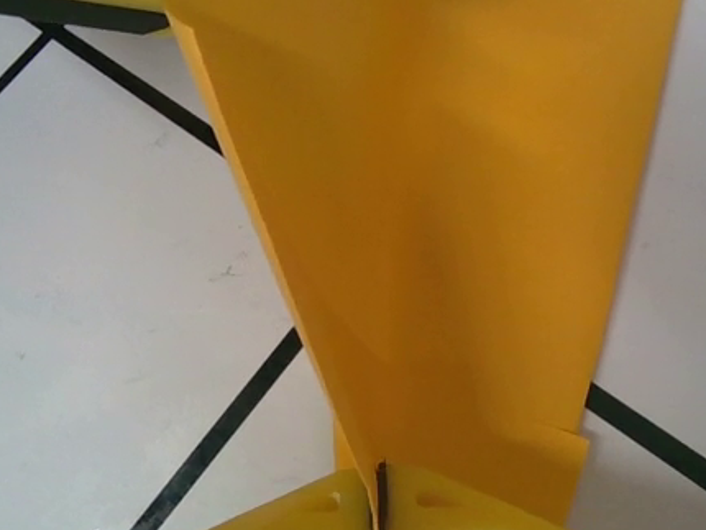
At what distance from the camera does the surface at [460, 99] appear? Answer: 121 millimetres
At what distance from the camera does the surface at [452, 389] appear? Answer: 104 millimetres
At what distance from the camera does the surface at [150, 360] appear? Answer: 119 millimetres
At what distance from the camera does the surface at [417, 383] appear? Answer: 105 millimetres
